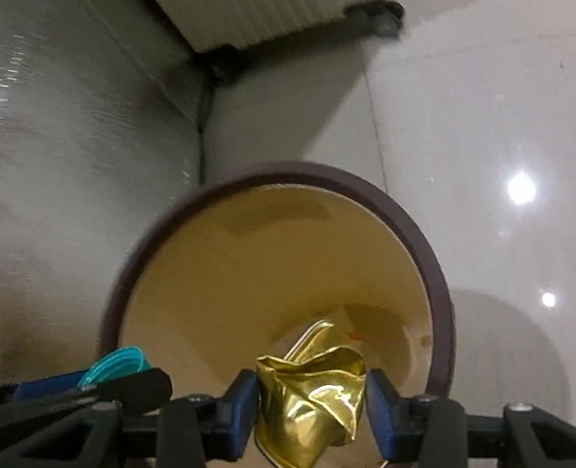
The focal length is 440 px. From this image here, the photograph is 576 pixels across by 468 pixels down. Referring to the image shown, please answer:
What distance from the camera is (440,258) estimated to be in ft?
1.631

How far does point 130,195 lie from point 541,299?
0.495m

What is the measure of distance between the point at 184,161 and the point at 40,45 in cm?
28.6

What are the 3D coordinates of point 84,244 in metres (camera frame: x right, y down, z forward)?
(-0.210, 0.008, 0.414)

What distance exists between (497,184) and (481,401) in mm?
268

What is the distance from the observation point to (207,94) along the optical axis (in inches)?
30.04

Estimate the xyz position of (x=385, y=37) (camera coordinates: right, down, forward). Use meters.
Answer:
(0.161, -0.341, 0.685)

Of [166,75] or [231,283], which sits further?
[166,75]

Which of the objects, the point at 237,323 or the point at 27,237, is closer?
the point at 27,237

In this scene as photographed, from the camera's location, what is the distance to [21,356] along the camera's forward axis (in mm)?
308

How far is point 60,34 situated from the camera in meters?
0.422

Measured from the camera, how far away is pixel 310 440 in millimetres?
120

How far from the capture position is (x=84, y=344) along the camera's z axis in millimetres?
381

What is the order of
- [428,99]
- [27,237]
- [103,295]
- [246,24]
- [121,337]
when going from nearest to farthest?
[121,337]
[27,237]
[103,295]
[428,99]
[246,24]

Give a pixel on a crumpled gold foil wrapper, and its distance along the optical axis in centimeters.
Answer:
[311, 404], 12.5 centimeters

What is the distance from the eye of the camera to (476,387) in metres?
0.418

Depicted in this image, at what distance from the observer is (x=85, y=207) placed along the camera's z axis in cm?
42.7

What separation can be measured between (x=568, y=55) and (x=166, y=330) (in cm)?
67.6
